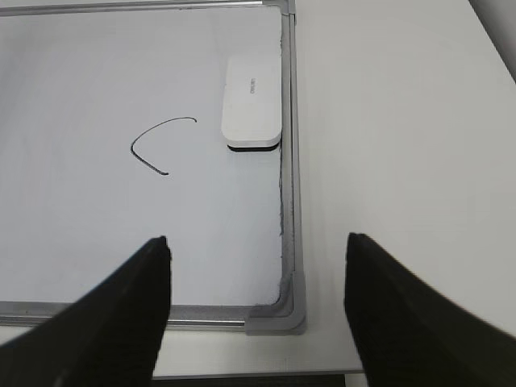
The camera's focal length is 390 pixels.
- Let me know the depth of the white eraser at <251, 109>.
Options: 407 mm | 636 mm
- 407 mm
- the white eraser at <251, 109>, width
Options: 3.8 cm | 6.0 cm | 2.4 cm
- 6.0 cm
